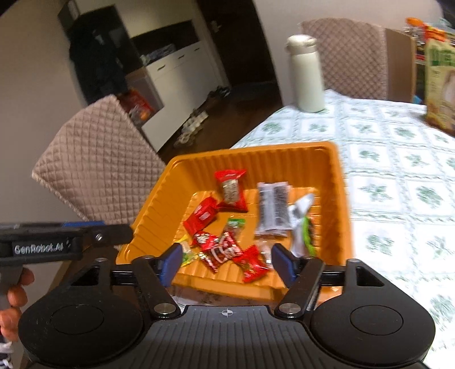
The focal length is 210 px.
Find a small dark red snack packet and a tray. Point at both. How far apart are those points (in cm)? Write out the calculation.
Small dark red snack packet: at (228, 178), depth: about 31.2 cm
Tray: at (310, 167), depth: about 28.6 cm
Gap across the image: about 11.8 cm
Depth gap = 31.2 - 28.6 = 2.6 cm
Total distance = sqrt(gap across the image^2 + depth gap^2) = sqrt(11.8^2 + 2.6^2) = 12.1 cm
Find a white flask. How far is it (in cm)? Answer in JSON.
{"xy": [307, 81], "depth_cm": 40.2}
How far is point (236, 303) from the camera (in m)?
0.228
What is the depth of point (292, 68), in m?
0.402
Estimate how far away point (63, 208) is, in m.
1.465
